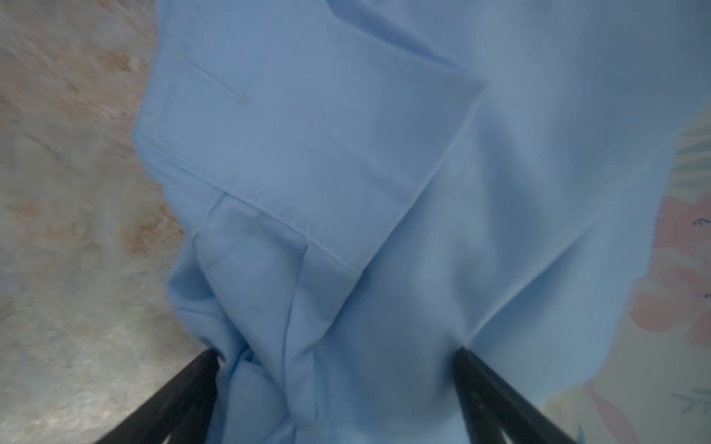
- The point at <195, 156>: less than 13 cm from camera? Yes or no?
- yes
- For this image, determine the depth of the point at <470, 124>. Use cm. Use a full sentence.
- The point at <470, 124> has a depth from the camera of 7.6 cm.
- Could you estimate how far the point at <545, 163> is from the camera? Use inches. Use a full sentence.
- The point at <545, 163> lies at roughly 3.2 in from the camera.
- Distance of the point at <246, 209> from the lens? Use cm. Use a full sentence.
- Relative to the camera, the point at <246, 209> sits at a depth of 7.5 cm.
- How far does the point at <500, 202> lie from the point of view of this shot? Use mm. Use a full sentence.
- The z-distance from the camera to the point at <500, 202> is 83 mm.
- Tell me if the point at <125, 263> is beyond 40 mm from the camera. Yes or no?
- yes
